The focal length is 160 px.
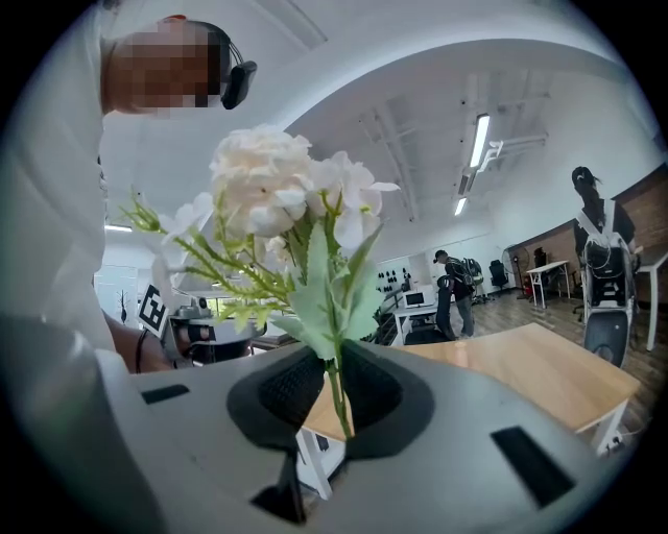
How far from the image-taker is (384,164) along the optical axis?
2.757m

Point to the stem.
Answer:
(337, 396)

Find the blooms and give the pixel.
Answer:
[281,198]

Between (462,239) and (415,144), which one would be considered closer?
(415,144)

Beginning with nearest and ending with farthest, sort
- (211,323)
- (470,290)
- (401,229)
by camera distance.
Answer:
(211,323) → (470,290) → (401,229)

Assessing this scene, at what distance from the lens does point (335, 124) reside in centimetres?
183.4

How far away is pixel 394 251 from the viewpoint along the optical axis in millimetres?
6368

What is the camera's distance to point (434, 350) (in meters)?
0.778

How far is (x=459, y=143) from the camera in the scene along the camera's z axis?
204.7cm

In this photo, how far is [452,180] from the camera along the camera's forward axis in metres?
3.269

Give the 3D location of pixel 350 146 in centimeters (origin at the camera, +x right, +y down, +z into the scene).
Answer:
(27.2, -198.1, 228.4)

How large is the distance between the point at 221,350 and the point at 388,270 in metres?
7.145

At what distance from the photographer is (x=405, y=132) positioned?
1715 mm

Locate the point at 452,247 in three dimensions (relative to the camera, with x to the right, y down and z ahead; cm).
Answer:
(423.3, -59.2, 485.4)

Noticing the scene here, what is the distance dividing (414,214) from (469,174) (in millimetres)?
2925

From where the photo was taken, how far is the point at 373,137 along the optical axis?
2061 mm

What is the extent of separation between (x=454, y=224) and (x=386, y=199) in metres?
2.928

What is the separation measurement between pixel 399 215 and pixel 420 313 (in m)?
4.155

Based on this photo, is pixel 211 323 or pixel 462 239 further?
pixel 462 239
